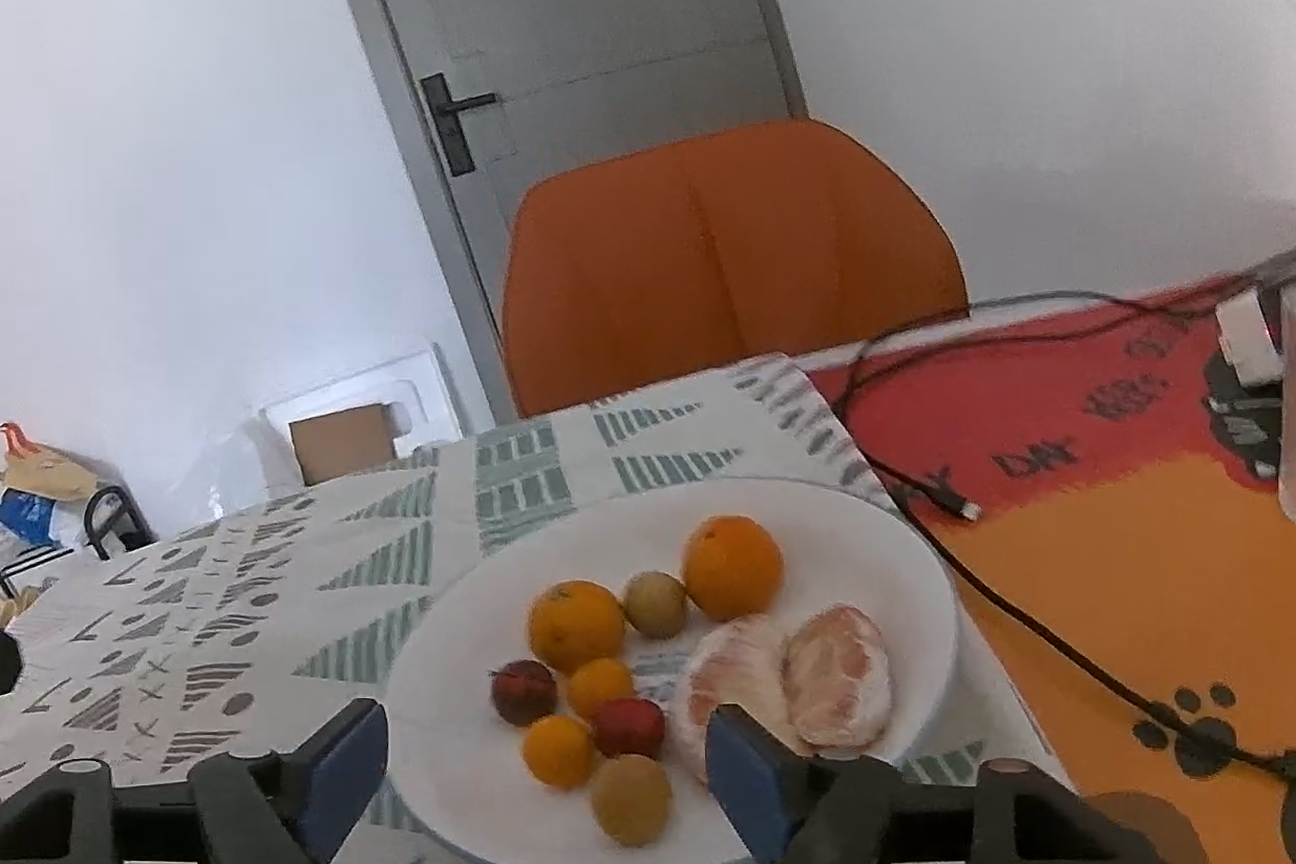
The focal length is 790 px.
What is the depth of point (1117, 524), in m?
0.288
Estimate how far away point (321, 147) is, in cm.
153.6
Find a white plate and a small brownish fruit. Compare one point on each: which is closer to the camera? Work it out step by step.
White plate: pixel (458, 771), depth ≈ 25.9 cm
Small brownish fruit: pixel (633, 789), depth ≈ 22.6 cm
Depths: 22.6 < 25.9
Answer: small brownish fruit
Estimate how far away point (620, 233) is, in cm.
76.0
